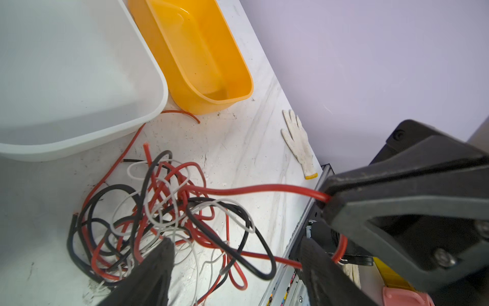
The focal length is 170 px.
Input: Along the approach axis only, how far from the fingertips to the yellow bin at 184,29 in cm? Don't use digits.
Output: Thirty-six centimetres.
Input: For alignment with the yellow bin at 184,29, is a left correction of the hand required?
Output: Yes.
